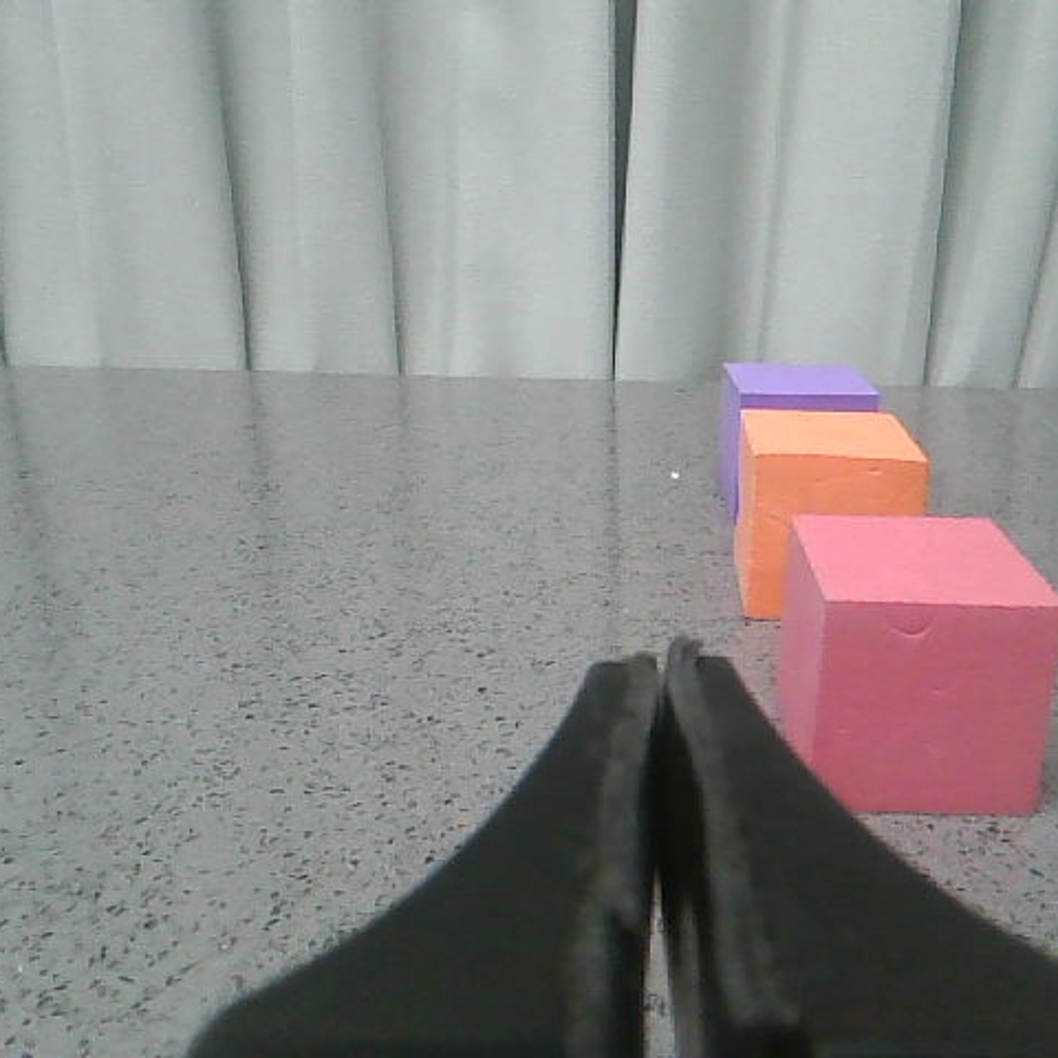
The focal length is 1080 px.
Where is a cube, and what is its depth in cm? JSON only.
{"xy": [924, 629], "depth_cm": 26.3}
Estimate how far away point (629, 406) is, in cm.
67.2
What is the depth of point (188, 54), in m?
0.661
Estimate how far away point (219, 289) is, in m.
0.705
